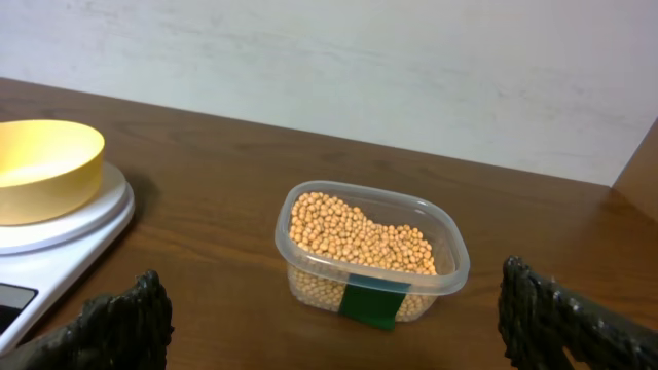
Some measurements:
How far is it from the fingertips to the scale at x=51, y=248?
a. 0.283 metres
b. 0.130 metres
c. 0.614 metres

a.

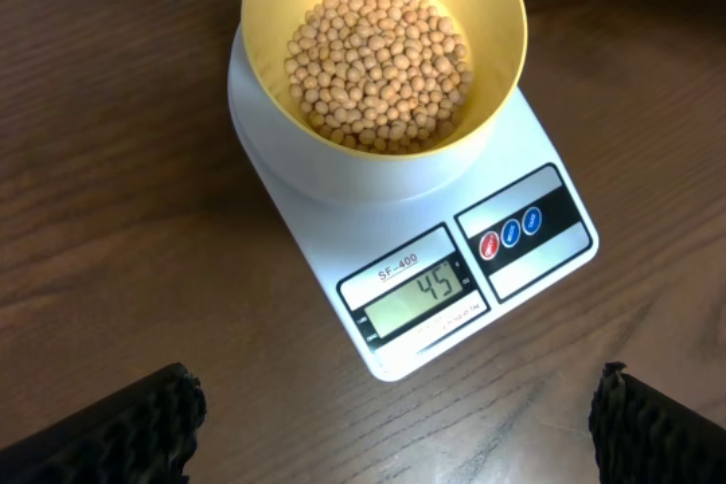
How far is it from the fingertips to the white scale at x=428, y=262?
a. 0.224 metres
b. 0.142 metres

b.

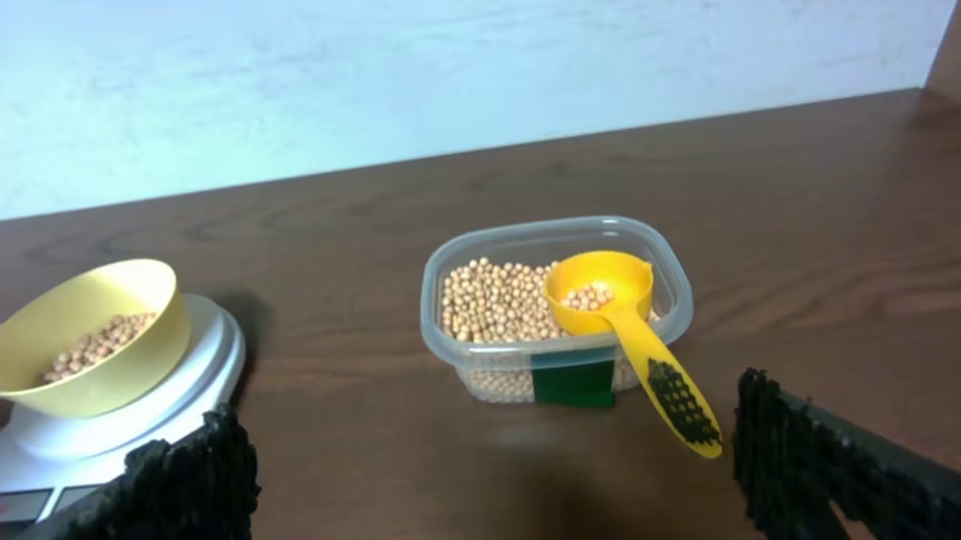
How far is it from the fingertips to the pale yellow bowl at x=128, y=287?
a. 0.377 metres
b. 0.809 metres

a.

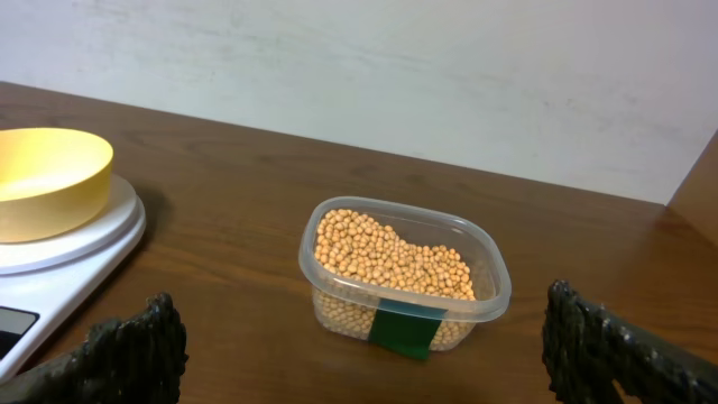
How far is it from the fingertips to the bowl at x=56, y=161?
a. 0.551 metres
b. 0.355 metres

b.

